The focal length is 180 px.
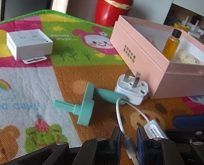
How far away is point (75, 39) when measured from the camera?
383 millimetres

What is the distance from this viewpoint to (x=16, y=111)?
0.630ft

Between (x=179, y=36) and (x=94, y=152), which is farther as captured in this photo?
(x=179, y=36)

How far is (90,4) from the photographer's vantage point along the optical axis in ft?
4.492

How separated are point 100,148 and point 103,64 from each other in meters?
0.238

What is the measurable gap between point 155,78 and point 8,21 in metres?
0.358

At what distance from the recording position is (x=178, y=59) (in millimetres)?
435

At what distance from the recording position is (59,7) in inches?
44.78

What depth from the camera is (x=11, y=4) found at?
1071 mm

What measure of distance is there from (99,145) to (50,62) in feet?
0.725

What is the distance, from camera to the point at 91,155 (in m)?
0.082

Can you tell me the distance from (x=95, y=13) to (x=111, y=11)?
15.7 centimetres

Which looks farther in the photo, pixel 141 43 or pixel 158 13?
pixel 158 13

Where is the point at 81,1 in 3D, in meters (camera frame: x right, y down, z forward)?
(-0.179, -0.638, 1.344)

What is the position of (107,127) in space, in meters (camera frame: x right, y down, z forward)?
(0.006, 0.053, 0.210)

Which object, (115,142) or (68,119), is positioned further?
(68,119)

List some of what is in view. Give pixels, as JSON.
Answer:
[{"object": "USB plug", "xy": [131, 149]}]

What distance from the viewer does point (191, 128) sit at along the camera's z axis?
204 mm
